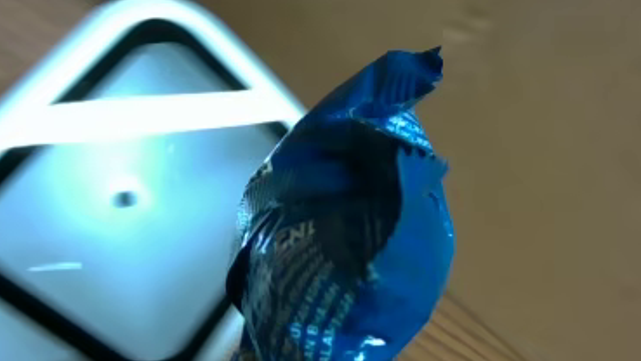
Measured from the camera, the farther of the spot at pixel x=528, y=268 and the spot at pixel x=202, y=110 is the spot at pixel x=528, y=268.
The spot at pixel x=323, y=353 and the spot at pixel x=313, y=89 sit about 19cm from each other.
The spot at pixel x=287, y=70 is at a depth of 25cm.
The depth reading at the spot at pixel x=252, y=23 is 23cm.
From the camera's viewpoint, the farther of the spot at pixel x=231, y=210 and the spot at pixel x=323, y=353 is the spot at pixel x=231, y=210.
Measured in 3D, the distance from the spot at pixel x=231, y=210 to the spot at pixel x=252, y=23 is 10cm.
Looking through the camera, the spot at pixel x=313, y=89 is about 25cm away.
